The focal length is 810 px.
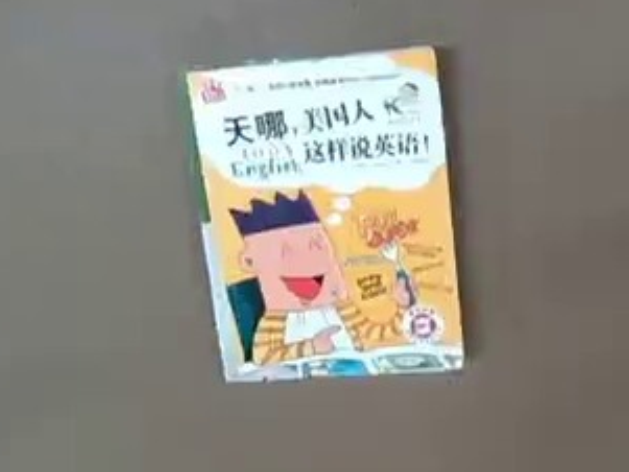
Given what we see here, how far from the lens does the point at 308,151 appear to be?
1.956ft

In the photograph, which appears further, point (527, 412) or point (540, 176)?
point (527, 412)

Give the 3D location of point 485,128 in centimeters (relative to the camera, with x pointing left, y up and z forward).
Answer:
(-12.7, 7.9, 58.9)

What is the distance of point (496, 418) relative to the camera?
63.8cm

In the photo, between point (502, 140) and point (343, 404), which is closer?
point (502, 140)

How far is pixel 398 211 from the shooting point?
1.948 ft

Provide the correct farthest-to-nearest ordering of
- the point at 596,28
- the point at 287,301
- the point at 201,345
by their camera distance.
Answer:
the point at 201,345, the point at 287,301, the point at 596,28

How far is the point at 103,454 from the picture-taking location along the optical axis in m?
0.717

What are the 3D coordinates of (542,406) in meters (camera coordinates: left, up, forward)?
(-0.182, -0.137, 0.628)

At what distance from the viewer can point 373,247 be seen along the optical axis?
60.5 centimetres

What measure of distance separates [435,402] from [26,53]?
411 mm

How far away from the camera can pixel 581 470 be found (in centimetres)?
63.4

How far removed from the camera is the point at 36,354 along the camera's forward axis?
708 mm

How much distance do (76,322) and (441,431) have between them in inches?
12.20

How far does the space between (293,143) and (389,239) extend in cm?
9.8

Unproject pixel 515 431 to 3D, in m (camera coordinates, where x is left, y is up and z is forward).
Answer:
(-0.163, -0.159, 0.638)

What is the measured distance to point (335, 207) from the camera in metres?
0.602

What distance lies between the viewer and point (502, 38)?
573mm

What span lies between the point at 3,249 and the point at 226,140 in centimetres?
21.7

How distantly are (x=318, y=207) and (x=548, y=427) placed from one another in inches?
10.06

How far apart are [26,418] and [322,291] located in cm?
29.0

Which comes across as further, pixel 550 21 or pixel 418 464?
pixel 418 464

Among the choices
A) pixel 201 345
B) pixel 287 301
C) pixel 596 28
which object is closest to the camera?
pixel 596 28
